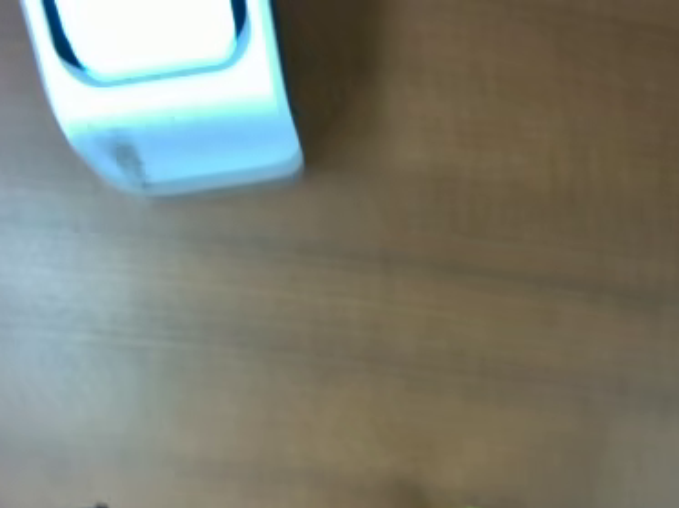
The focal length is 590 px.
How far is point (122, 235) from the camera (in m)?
0.275
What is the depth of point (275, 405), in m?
0.270
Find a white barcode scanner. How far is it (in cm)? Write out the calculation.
Pixel: (159, 66)
Edges: (48, 97), (286, 97)
Span in the image = 286 − 48 = 238 px
Actual span ≈ 8.9 cm
Distance = focal length × actual span ÷ span in the image = 590 × 8.9 ÷ 238 = 22.1 cm
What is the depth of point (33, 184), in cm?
27.7
